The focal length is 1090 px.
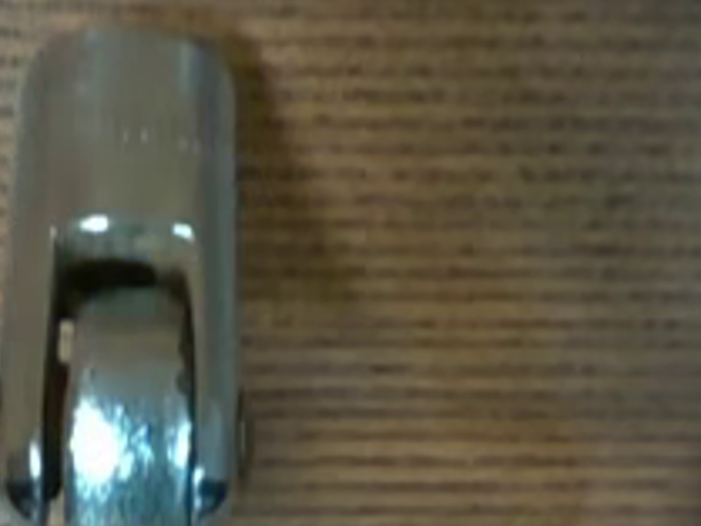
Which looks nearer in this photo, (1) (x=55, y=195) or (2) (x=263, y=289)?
(1) (x=55, y=195)

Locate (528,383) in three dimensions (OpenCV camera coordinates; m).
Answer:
(0.016, 0.011, 0.104)

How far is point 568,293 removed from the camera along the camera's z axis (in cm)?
10.2

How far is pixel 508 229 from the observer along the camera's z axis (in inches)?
3.89

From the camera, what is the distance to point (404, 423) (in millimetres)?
103

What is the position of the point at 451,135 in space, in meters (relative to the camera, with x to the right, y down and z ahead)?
(0.008, -0.011, 0.095)

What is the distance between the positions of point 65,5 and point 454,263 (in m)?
0.040

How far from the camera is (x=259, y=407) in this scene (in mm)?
100

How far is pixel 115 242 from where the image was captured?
0.072 m

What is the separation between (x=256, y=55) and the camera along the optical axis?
0.293 ft

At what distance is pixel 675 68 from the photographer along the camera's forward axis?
0.097m

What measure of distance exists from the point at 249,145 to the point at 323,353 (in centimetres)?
2.0

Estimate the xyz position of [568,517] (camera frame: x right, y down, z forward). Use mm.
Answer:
(20, 25, 110)

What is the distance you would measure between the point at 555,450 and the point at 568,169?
27 millimetres

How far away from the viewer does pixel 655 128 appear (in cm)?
9.9

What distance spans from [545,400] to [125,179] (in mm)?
49

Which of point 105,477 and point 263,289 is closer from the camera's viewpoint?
point 105,477

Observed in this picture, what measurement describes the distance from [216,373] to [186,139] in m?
0.018

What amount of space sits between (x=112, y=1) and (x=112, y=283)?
2.6 cm

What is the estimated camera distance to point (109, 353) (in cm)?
6.5
